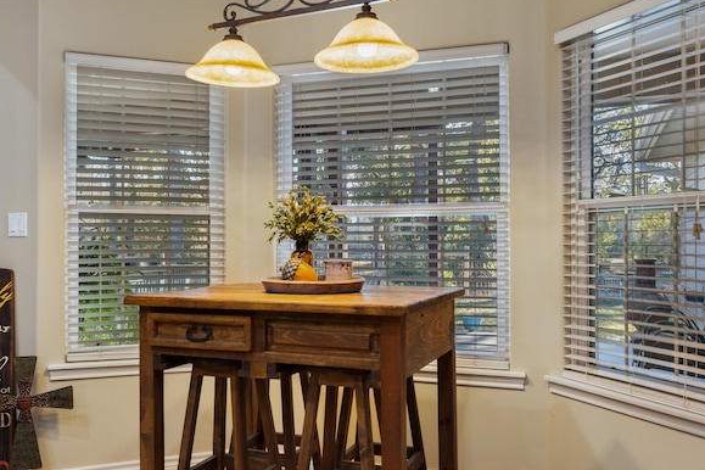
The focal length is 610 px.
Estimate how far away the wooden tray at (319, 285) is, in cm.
207.2
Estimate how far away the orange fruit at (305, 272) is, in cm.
216.4
